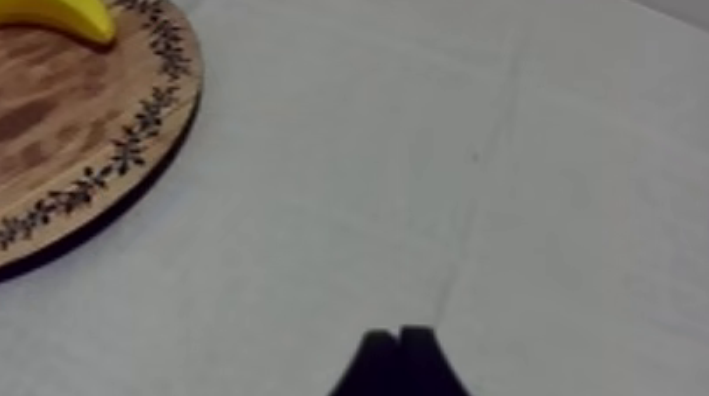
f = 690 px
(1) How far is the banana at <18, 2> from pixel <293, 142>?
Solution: 210mm
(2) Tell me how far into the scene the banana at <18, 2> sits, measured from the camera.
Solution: 394mm
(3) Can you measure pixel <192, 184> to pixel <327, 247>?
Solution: 79mm
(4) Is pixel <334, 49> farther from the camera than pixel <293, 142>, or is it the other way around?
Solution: pixel <334, 49>
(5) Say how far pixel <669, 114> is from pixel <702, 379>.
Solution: 226mm
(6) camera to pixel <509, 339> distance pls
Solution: 314mm
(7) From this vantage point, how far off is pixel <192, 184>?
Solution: 347mm
